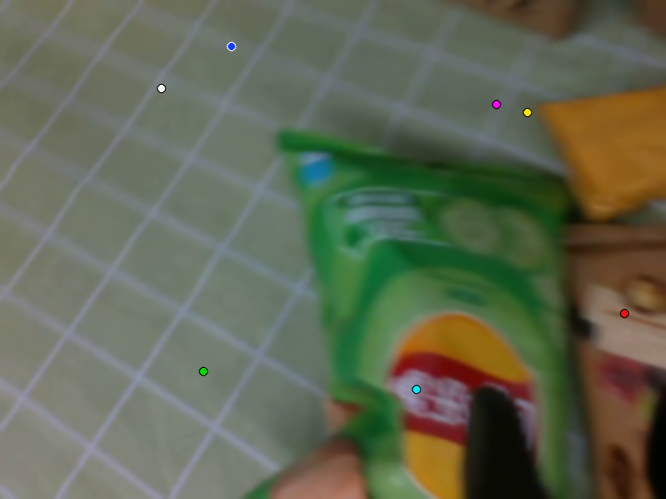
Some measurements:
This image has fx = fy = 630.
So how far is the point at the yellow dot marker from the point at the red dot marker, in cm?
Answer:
11.8
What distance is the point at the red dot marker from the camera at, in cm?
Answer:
27.0
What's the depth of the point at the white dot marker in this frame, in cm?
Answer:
37.1
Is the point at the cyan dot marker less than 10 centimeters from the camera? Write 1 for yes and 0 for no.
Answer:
0
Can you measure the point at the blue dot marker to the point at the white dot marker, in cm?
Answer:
4.8
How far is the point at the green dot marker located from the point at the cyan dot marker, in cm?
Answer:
12.3
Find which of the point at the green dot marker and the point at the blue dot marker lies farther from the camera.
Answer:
point at the blue dot marker
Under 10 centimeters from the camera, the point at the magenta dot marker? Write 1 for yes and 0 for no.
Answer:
0
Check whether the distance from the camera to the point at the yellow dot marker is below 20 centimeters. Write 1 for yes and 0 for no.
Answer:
0
